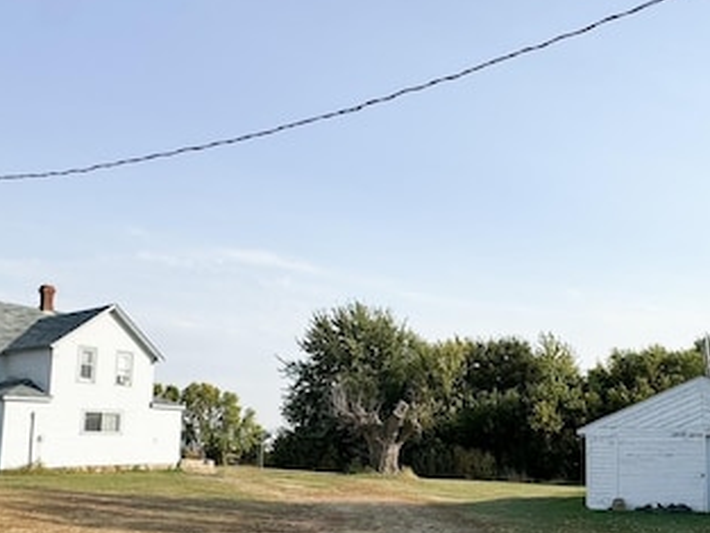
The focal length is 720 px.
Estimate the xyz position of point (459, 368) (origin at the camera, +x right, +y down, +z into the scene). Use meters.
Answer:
(5.93, 5.79, 39.71)

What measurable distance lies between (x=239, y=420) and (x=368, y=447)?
26.4ft

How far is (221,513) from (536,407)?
905 inches

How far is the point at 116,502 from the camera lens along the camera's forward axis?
18.0m

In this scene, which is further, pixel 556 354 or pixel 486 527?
pixel 556 354

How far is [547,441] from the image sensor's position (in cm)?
3573

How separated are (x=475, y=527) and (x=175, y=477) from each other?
610 inches

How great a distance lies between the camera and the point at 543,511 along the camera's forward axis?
57.9 ft

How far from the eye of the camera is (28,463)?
26444 mm

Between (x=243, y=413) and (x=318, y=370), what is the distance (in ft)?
16.3

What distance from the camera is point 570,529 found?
1388cm

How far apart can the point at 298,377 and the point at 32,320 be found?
15.7m

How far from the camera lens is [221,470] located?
31.8m

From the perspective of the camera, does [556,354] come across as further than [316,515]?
Yes

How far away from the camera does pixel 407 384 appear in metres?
40.0

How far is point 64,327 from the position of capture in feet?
96.6

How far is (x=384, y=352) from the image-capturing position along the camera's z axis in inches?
1630

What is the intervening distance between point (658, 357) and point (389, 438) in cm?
1490

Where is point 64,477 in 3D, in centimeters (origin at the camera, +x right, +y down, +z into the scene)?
(-950, 712, 2475)

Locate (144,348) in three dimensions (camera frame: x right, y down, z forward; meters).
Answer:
(-8.37, 3.47, 30.49)
